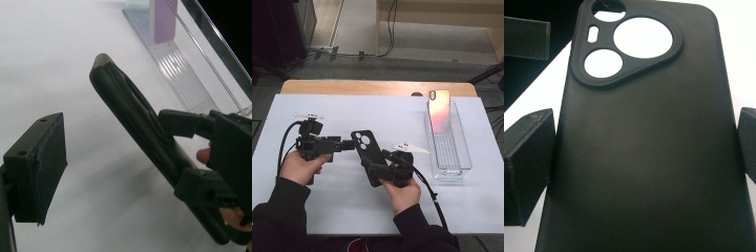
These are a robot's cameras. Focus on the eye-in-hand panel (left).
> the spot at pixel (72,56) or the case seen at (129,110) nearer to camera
the case seen at (129,110)
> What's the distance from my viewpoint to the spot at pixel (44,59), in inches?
Approximately 10 inches.
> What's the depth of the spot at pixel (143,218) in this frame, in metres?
0.24 metres.
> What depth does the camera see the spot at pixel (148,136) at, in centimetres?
That's 13 centimetres.
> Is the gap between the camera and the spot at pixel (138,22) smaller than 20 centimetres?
No.
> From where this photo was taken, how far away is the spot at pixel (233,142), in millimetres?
Roughly 92 millimetres from the viewpoint.
